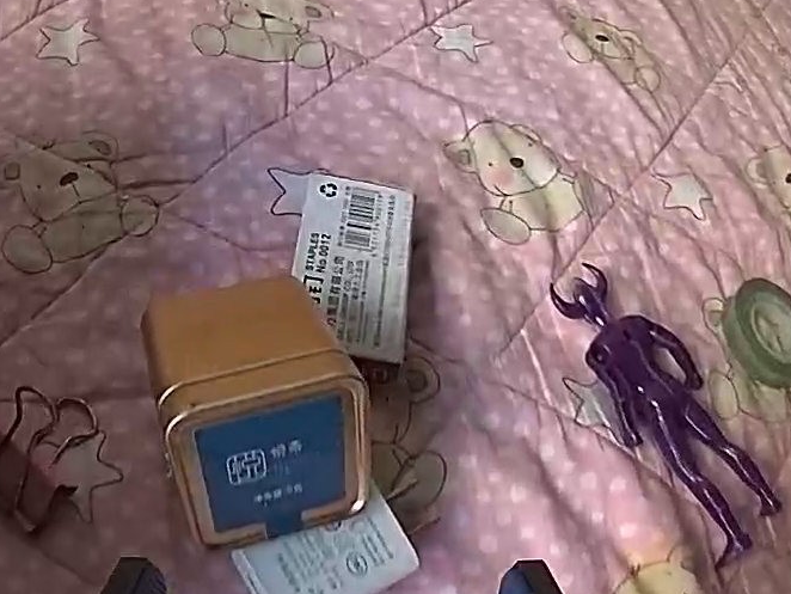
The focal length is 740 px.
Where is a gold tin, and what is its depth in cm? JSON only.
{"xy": [247, 357], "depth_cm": 16.9}
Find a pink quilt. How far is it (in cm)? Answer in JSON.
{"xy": [122, 1], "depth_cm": 28.9}
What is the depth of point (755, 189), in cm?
31.7
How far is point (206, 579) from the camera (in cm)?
20.1
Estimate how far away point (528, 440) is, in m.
0.236
